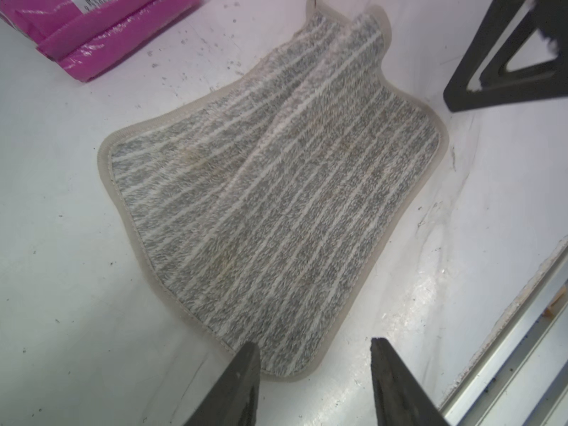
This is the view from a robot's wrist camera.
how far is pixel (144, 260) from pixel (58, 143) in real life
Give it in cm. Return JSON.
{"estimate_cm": 11.0}
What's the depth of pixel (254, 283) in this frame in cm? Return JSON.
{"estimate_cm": 16.5}
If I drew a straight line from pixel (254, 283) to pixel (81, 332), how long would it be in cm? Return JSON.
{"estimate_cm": 11.4}
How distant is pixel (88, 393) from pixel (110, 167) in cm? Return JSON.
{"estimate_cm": 13.9}
